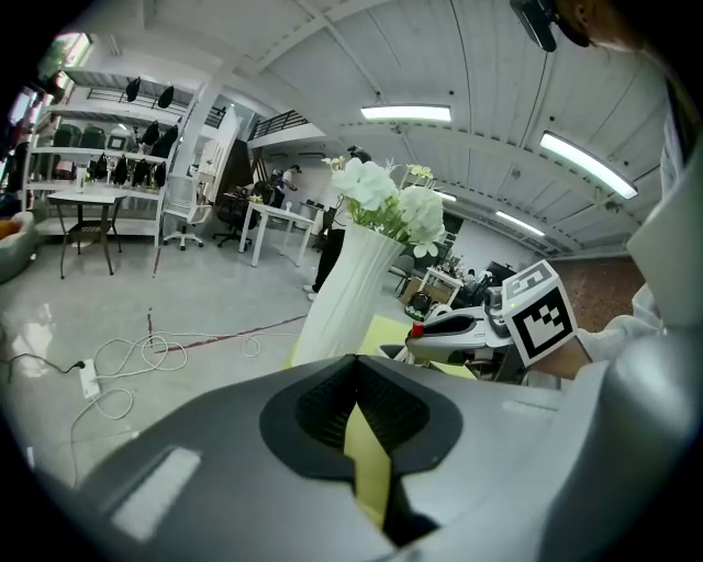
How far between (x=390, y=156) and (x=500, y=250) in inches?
156.44

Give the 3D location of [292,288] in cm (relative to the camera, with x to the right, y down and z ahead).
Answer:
(-69.5, 10.7, 186.3)

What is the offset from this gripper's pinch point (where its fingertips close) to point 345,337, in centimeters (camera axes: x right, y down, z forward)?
(-1.7, 2.1, 9.3)

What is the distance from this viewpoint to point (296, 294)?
5.777 ft

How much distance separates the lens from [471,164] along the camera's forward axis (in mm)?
2240

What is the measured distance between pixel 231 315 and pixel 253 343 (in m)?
0.32

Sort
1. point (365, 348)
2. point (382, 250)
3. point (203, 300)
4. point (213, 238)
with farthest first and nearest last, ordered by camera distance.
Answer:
point (213, 238)
point (203, 300)
point (365, 348)
point (382, 250)

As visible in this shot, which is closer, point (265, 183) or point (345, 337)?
point (345, 337)

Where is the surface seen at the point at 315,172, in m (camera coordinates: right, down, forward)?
(-1.085, -3.149, 4.358)

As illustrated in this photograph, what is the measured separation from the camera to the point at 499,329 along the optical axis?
0.14 metres

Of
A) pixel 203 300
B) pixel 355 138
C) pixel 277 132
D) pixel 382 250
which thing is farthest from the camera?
pixel 277 132

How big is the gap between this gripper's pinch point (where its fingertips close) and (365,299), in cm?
9.2

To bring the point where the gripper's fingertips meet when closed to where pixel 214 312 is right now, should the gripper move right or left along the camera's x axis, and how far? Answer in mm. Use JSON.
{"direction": "left", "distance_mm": 1025}

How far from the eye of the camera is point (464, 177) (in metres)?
2.78

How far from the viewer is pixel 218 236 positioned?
2296 millimetres

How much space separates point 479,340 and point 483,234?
542.1 centimetres

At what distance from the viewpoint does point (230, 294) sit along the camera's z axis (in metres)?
1.26

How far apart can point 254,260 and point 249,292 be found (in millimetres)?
650

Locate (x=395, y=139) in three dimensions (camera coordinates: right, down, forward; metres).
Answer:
(0.831, -2.667, 2.567)

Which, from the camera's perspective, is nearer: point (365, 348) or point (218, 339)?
point (365, 348)

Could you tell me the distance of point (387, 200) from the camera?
5.44 inches

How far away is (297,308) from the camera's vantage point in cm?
153.5

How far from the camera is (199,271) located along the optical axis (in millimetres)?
1314

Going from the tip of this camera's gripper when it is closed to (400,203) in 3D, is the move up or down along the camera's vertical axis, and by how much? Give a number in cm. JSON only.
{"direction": "up", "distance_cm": 11.9}

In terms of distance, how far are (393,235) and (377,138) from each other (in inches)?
151.11

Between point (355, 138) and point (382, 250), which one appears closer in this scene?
point (382, 250)

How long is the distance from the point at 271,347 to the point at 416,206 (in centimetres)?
116.1
